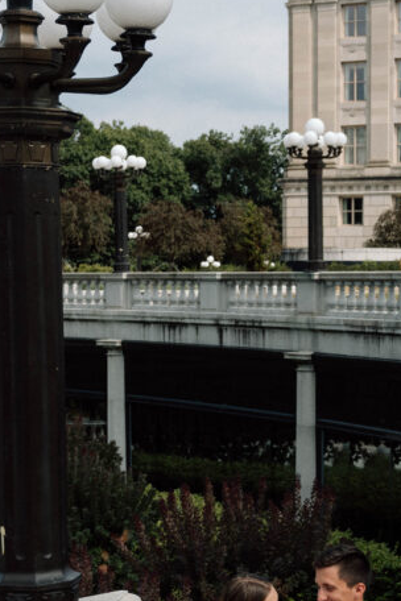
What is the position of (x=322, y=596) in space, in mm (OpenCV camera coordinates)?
(499, 1211, 5177)

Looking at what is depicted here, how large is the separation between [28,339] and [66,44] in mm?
1490

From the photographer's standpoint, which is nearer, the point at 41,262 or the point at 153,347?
the point at 41,262

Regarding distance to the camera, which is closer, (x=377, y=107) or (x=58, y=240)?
(x=58, y=240)

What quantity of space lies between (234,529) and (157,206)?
66.0 metres

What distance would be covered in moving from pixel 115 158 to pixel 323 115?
141ft

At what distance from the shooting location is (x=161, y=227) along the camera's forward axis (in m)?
77.2

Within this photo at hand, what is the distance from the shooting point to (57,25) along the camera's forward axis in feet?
22.9

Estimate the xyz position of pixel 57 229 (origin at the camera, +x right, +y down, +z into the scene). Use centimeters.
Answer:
(-66, -32, 607)

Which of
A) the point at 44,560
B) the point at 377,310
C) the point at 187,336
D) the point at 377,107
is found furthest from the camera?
the point at 377,107

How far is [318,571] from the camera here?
5.19m

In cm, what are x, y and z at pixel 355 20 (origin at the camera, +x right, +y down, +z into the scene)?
(875, -1568, 7416)

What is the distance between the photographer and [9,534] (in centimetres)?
583

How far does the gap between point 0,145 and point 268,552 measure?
30.8 ft

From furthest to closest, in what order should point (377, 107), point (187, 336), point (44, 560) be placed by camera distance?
point (377, 107) → point (187, 336) → point (44, 560)

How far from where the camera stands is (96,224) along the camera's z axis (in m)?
75.0

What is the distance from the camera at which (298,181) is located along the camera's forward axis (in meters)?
75.9

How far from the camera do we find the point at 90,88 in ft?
22.2

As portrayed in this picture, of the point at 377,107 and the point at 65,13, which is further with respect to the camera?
the point at 377,107

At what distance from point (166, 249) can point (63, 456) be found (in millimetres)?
71915

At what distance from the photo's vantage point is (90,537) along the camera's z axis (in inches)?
784

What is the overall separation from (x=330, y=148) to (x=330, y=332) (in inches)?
270

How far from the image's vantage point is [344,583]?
16.9 ft
